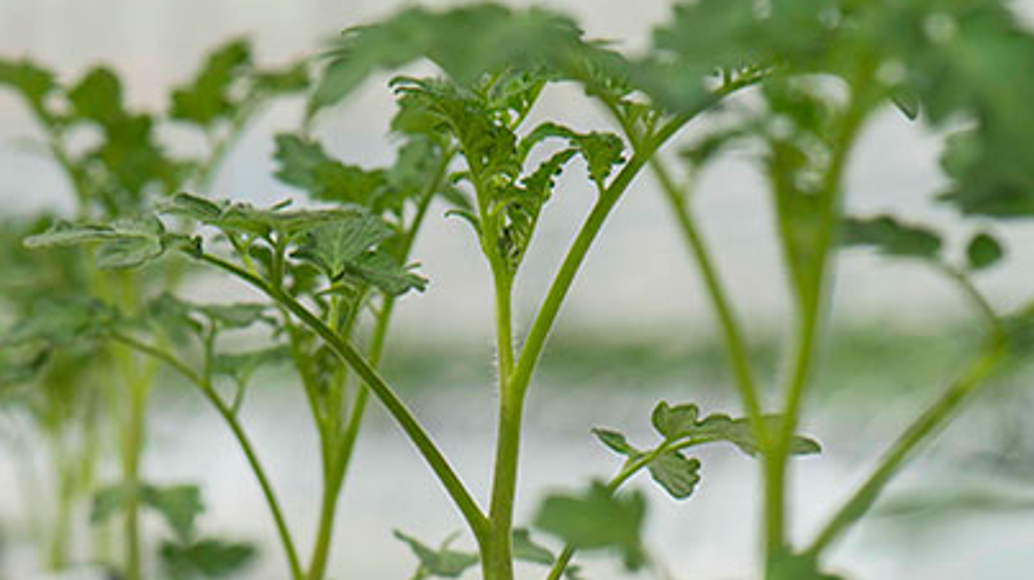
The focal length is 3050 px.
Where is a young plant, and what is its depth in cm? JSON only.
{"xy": [373, 268], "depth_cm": 90.4}
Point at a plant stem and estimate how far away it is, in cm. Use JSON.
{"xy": [132, 540], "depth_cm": 127.4}
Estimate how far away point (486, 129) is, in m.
0.893
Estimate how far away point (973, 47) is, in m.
0.723
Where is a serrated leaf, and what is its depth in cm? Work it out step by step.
Location: (468, 50)
Opposite edges: (327, 55), (611, 52)
Apparent size = √((611 - 327)² + (55 - 52)²) = 284 px
True size ≈ 7.3 cm
Distance from the camera = focal length × true size / apparent size = 3050 × 7.3 / 284 = 78.4 cm
